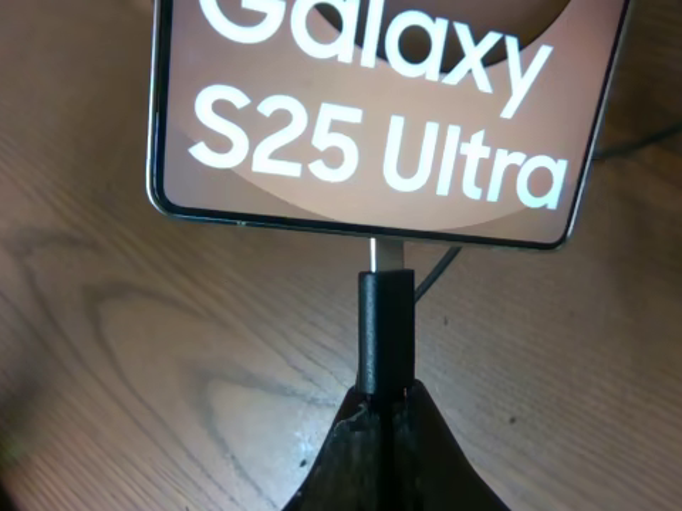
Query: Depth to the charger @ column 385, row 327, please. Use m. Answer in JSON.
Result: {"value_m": 0.084}
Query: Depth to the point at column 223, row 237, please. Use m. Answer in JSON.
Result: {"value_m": 0.325}
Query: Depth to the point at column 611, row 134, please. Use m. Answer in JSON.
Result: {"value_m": 0.248}
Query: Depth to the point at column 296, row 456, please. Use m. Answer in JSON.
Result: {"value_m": 0.281}
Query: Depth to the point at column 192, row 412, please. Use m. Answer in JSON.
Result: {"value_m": 0.310}
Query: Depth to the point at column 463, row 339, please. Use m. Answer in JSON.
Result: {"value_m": 0.258}
